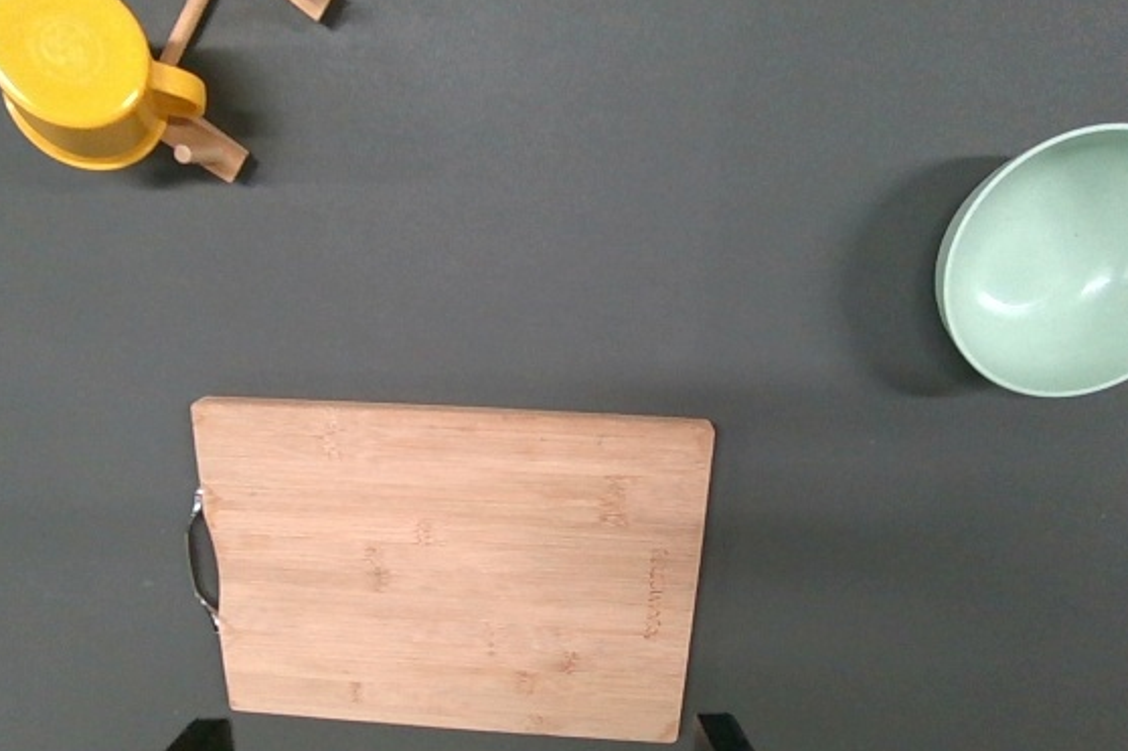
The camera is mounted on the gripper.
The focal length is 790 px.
quick one: in the image, would the bowl at (x=1048, y=260) go down or up to get to the cutting board at (x=440, y=567)? down
With the cutting board at (x=440, y=567) as the goal, is the required motion of the bowl at (x=1048, y=260) to the left or to the right in the image? left
From what you can see, is the cutting board at (x=440, y=567) narrow enough to fit between fingers opened to 20 in? True or false? true
